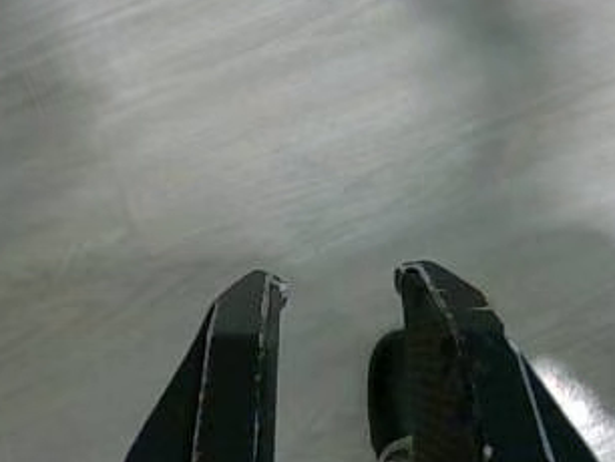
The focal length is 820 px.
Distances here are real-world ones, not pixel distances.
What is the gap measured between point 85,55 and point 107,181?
10.7 cm

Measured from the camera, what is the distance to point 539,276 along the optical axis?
66.0 centimetres

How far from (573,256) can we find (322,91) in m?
0.24

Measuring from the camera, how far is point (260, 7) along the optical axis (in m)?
0.67

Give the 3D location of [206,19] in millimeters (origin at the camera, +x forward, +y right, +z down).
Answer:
(668, -84, -175)

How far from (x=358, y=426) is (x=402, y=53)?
304mm

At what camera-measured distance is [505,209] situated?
2.167 ft

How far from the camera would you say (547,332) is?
0.66 m

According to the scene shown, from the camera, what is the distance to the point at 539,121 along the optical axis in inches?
25.92

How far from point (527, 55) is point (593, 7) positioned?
0.212 ft

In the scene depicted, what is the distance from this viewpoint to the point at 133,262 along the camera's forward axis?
672 mm

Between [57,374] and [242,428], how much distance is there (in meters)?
0.64

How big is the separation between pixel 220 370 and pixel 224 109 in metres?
0.60

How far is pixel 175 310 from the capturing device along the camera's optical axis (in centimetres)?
67.1

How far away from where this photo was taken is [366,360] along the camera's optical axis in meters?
0.67

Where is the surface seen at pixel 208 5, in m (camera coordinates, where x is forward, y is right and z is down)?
(0.668, -0.082, -0.187)

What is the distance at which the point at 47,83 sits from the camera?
0.67 meters

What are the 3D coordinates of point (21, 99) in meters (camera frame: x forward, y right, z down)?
(0.676, -0.240, -0.110)
